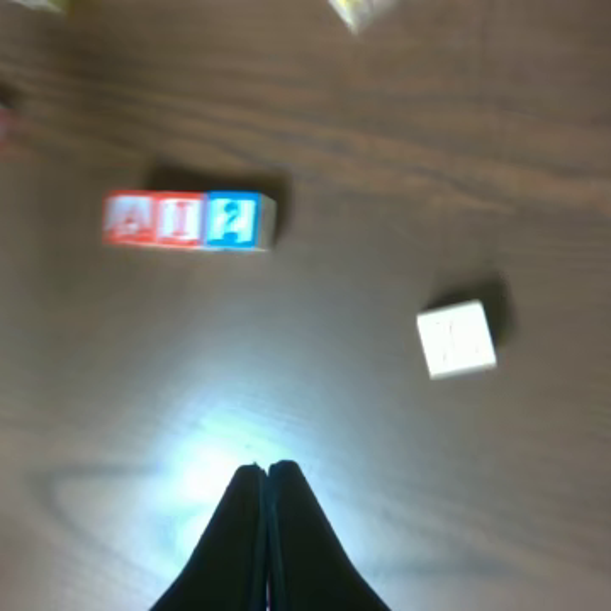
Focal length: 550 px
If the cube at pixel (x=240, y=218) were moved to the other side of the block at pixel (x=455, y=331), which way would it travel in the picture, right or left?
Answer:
right
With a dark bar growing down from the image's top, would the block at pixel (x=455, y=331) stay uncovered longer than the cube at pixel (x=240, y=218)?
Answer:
yes
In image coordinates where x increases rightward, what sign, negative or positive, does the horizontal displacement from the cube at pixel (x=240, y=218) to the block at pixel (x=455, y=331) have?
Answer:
positive
